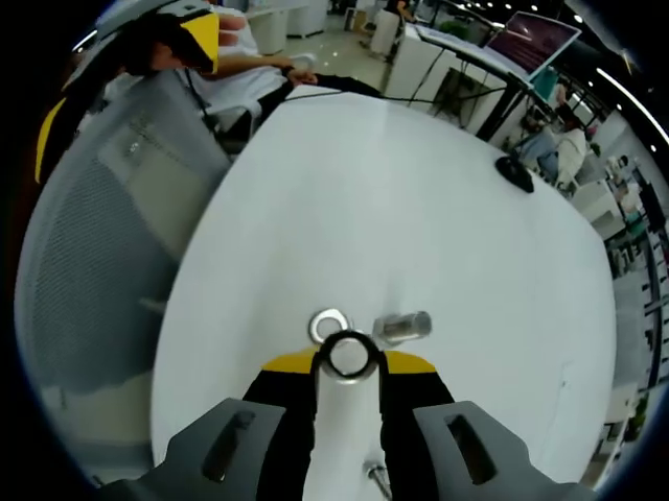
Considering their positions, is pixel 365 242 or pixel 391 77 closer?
pixel 365 242

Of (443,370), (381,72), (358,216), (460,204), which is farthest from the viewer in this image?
(381,72)

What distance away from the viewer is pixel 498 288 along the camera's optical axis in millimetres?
228

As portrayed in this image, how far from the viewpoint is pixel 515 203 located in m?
0.301

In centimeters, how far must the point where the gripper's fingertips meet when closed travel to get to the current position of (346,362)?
6.2

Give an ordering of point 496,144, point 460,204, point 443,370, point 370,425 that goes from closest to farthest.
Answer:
point 370,425
point 443,370
point 460,204
point 496,144

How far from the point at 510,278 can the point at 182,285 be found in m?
0.394

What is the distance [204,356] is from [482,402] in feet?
0.967

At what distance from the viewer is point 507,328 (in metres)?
0.209

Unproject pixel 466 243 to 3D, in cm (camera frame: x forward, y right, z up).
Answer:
(24.5, 15.4, 1.4)

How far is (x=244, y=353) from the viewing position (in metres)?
0.168

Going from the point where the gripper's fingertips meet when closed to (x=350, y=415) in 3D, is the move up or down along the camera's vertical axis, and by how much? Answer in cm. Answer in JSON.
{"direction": "down", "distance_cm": 8.1}

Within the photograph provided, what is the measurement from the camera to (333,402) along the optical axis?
0.534ft

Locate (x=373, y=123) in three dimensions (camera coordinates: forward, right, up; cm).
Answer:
(31.1, 5.0, 21.3)

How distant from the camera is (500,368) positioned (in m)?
0.189

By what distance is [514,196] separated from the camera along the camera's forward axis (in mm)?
307

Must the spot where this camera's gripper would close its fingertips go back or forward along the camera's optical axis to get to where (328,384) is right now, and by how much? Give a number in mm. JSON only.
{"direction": "forward", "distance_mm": 43}

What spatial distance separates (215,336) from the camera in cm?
16.9

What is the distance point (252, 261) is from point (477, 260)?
0.838ft

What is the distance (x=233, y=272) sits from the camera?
194 millimetres

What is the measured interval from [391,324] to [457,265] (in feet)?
0.396

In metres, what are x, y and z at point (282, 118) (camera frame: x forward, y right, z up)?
(0.292, -0.094, 0.215)

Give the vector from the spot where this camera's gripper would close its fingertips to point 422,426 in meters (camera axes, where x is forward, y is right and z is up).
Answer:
(-0.079, 0.019, 0.013)

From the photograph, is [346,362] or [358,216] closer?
[346,362]

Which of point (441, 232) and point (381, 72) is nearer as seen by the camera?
point (441, 232)

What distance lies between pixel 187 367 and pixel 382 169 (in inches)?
12.48

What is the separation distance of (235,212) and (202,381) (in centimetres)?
17.8
